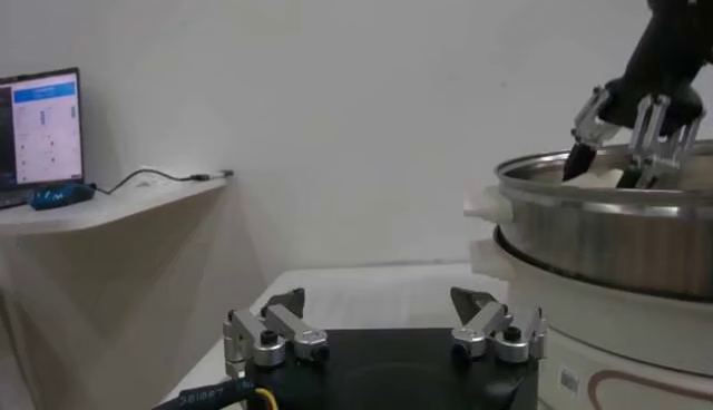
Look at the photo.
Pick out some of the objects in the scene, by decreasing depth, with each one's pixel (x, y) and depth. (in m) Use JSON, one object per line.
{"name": "white electric cooker", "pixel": [623, 286], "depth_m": 0.252}
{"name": "stainless steel steamer pot", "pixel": [658, 241], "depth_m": 0.235}

